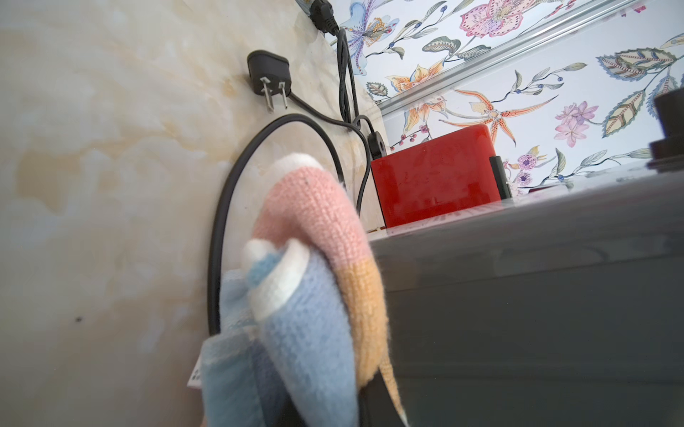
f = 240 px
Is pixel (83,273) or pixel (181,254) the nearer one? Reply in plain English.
Of pixel (83,273) and pixel (181,254), the lower depth value goes to pixel (83,273).
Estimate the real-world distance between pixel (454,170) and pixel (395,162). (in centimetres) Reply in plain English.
In the real scene, pixel (454,170) and pixel (395,162) are separated by 9.8 centimeters, point to point.
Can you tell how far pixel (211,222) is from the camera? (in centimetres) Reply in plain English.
Seen from the camera, pixel (211,222) lies at a depth of 13.1 centimeters.
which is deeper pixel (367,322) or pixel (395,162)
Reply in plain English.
From the camera's viewpoint, the farther of pixel (367,322) and pixel (395,162) is pixel (395,162).
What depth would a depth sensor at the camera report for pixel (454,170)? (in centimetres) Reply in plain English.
From the viewpoint of this photo, pixel (454,170) is 39.3 centimeters away.
